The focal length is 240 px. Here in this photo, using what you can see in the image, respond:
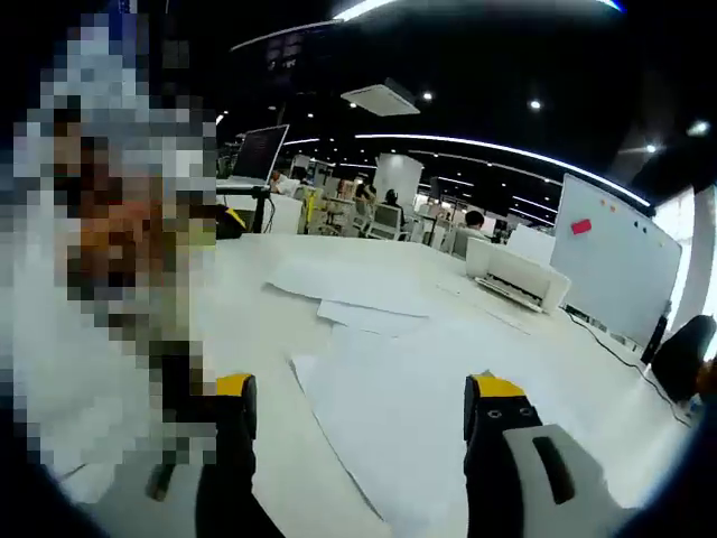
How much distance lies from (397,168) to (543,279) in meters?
4.921

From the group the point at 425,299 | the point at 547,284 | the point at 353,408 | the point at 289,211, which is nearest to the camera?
the point at 353,408

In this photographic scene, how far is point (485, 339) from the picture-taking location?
1.230 feet

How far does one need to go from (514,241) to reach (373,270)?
0.758 m

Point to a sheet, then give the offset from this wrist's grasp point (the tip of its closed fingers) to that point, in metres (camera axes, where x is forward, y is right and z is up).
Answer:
(381,415), offset (0.058, 0.009, -0.075)

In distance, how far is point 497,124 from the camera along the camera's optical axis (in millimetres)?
2758

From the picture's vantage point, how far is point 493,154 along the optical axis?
4033 millimetres

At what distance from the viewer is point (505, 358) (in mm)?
320

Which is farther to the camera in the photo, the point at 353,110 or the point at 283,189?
the point at 353,110

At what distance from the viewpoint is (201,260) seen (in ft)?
1.291

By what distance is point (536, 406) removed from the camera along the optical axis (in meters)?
0.208

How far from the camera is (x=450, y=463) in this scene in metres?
0.137

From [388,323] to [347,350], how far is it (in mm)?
104

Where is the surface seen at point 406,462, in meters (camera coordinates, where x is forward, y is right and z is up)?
(0.138, 0.037, -0.150)

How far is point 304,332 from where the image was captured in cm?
28.5

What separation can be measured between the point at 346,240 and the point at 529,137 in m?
3.882

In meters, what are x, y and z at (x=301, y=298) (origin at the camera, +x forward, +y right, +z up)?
(0.368, -0.091, -0.042)

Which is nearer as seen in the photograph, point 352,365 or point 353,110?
point 352,365
